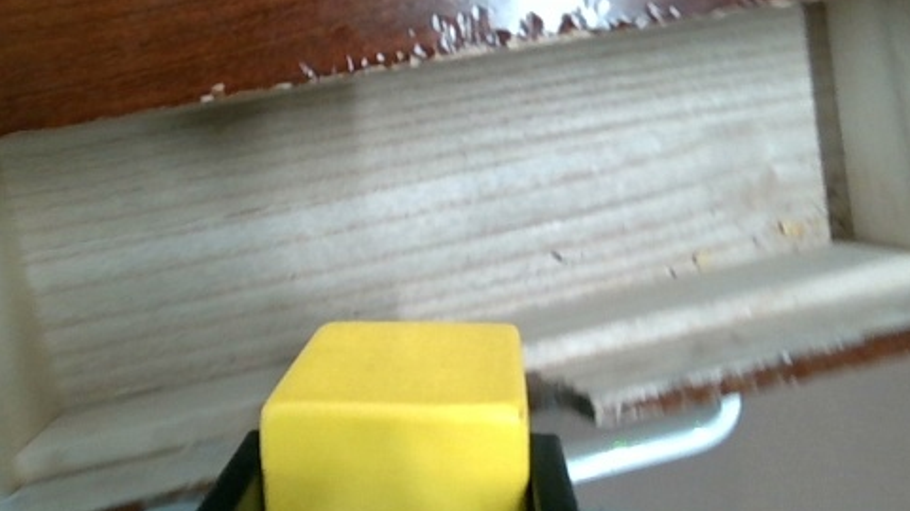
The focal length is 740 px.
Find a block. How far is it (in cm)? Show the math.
Location: (394, 498)
Opposite edges: (263, 484), (526, 484)
Size in the image = 526 − 263 = 263 px
Actual size ≈ 4.8 cm
Depth = focal length × actual size ÷ size in the image = 740 × 4.8 ÷ 263 = 13.5 cm
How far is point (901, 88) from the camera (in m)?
0.25
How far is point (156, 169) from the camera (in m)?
0.26
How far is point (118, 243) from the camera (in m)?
0.26
